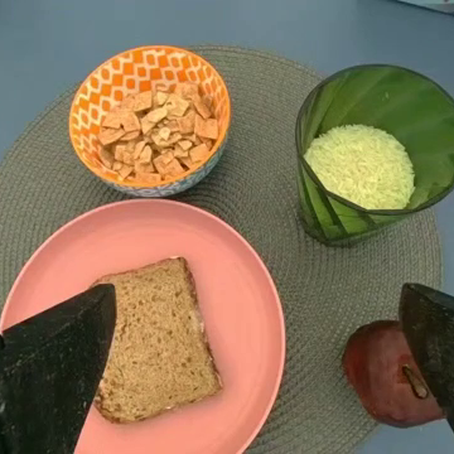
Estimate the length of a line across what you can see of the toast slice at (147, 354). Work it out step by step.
Physical span ≈ 9.9 cm
Edge pixels: (125, 273), (163, 412)
Span in pixels = √((163 - 125)² + (412 - 273)²) = 144 px
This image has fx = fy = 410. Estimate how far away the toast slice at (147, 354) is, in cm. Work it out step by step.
Depth = focal length · physical span / span in pixels = 410 · 9.9 / 144 = 28.2 cm
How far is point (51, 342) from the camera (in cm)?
7.3
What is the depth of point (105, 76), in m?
0.314
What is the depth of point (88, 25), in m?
0.394
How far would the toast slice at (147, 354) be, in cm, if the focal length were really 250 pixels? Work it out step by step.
Depth = focal length · physical span / span in pixels = 250 · 9.9 / 144 = 17.2 cm
